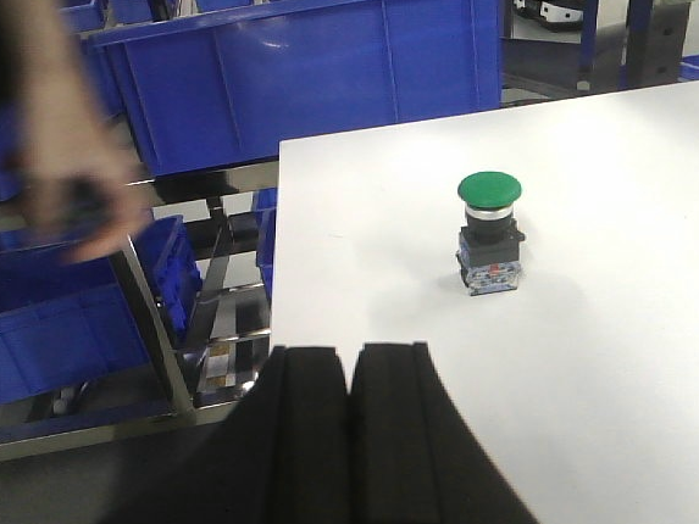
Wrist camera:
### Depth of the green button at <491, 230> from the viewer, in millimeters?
370 mm

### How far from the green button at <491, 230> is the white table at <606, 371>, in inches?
4.0 in

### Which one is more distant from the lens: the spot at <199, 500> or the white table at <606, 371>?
the white table at <606, 371>

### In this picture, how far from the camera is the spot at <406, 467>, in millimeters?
79 mm

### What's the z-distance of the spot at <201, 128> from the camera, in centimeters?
70.7 cm

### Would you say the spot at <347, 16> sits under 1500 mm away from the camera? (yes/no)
yes

